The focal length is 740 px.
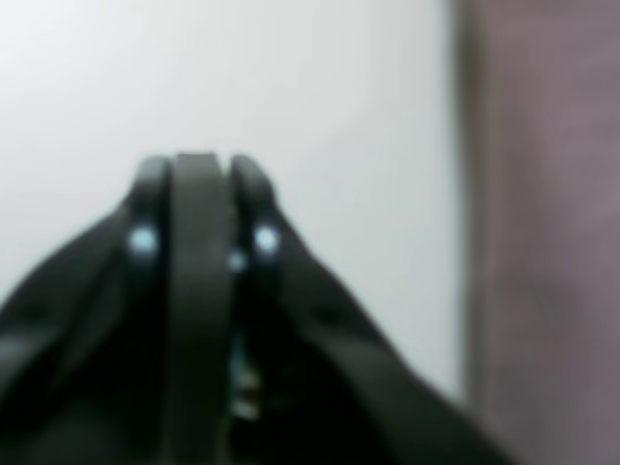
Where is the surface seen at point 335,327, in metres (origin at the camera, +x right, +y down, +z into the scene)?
(0.003, 0.011, 0.085)

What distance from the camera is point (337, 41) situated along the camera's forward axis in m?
0.136

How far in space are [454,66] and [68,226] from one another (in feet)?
0.254

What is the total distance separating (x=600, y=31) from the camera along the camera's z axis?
0.149 m

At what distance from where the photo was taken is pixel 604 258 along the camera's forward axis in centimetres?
14.1

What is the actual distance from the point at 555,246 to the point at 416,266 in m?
0.026

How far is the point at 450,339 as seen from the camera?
0.442ft

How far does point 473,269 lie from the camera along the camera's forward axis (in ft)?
0.455

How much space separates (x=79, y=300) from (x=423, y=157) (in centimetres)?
7.6

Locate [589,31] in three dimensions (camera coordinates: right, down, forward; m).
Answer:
(0.051, -0.037, 0.149)

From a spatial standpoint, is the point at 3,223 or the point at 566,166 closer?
the point at 3,223

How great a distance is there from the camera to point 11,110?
11.3 cm

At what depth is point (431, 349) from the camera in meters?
0.133

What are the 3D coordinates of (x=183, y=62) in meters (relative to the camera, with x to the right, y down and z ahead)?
(-0.022, -0.029, 0.125)

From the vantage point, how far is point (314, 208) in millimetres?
129

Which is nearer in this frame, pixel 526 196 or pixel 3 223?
pixel 3 223

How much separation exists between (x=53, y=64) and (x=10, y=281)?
37mm

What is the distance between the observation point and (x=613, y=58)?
14.9 centimetres

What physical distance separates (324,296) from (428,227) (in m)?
0.051
